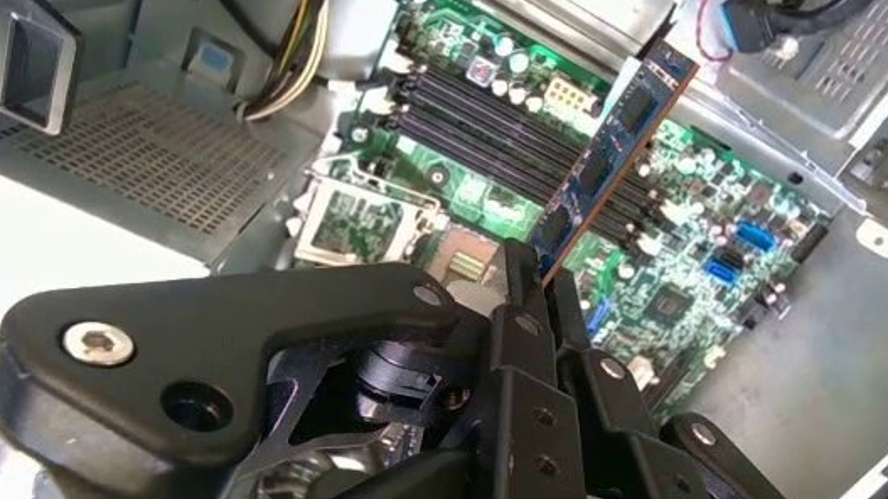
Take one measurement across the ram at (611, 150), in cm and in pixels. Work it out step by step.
Real size ≈ 5.5 cm
Edges: (539, 255), (679, 53)
Size in pixels = sqrt((679 - 539)^2 + (255 - 53)^2) = 246 px
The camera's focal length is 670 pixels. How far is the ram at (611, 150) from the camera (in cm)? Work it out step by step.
Depth = focal length * real size / size in pixels = 670 * 5.5 / 246 = 15.0 cm
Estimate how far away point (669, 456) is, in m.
0.098
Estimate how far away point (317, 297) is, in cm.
9.7
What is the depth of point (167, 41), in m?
0.317
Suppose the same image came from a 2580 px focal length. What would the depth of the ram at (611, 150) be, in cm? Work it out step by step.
Depth = focal length * real size / size in pixels = 2580 * 5.5 / 246 = 57.7 cm
